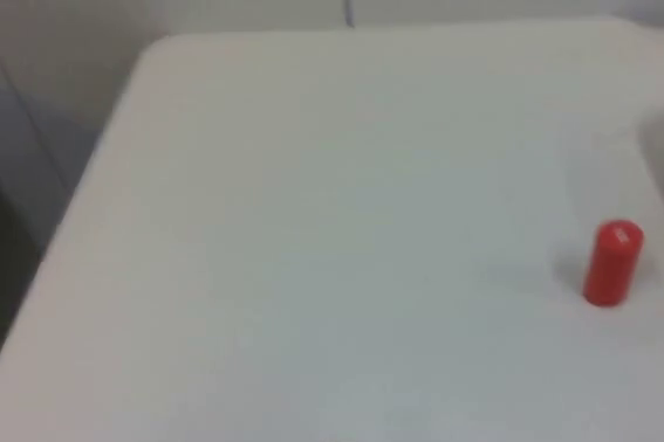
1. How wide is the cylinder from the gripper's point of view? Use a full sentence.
In reality, the cylinder is 2.9 centimeters wide.
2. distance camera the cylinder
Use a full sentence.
From the viewpoint of this photo, the cylinder is 46.2 centimeters away.
